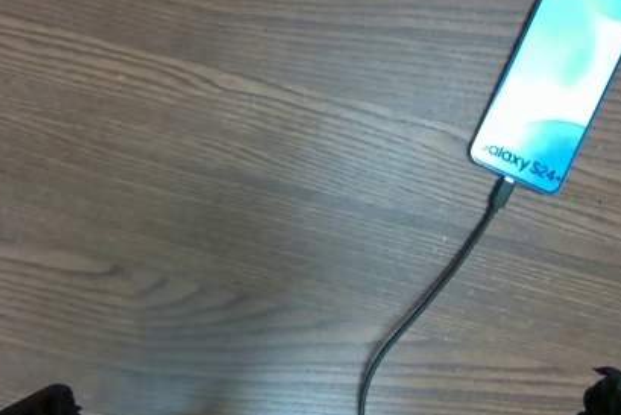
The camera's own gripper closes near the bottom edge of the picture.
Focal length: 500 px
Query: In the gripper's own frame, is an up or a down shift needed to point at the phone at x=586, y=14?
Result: Up
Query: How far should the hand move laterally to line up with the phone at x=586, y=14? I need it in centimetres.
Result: 19.9 cm to the right
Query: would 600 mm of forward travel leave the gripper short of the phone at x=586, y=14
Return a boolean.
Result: False
